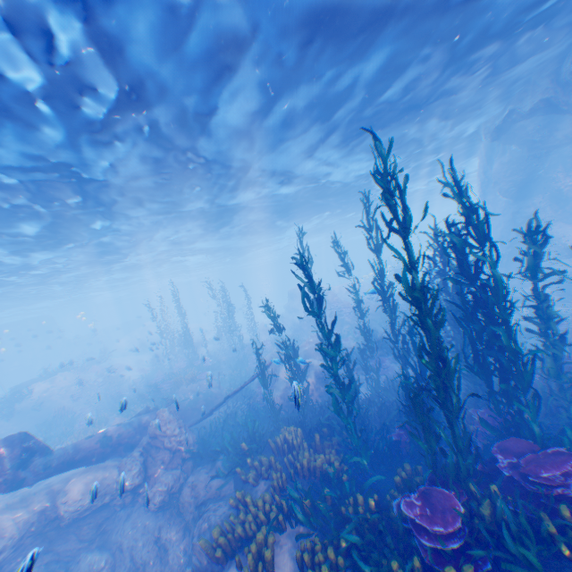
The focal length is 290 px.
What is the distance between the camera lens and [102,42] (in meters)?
6.62

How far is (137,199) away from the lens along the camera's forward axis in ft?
51.4

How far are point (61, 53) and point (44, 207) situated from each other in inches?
387

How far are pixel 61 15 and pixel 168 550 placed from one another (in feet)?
51.1

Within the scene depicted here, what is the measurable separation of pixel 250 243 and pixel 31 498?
32215 mm

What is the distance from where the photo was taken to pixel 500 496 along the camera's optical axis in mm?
5617

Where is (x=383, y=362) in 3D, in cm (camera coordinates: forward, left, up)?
(1638, -560, -438)

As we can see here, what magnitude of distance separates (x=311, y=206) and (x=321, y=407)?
65.9 ft

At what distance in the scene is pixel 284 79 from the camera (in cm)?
940

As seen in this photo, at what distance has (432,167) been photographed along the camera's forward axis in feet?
81.6

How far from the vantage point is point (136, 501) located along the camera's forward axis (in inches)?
470

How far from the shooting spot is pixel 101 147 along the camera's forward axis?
411 inches

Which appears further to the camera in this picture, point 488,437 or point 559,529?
point 488,437

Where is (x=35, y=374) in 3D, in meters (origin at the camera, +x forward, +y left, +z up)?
(41.75, 36.60, -12.98)

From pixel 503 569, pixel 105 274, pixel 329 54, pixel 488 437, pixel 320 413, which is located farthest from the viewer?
pixel 105 274

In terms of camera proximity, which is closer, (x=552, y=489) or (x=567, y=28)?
(x=552, y=489)

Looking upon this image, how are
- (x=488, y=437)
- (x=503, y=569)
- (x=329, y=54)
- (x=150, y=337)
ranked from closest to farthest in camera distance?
(x=503, y=569), (x=488, y=437), (x=329, y=54), (x=150, y=337)

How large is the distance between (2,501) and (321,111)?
64.8 ft

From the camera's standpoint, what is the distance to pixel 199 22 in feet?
22.2

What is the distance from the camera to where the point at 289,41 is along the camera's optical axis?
7941 millimetres

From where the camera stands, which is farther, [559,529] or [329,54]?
[329,54]

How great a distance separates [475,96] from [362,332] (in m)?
12.8

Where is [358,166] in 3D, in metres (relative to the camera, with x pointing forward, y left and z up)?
(19.72, -5.02, 8.23)
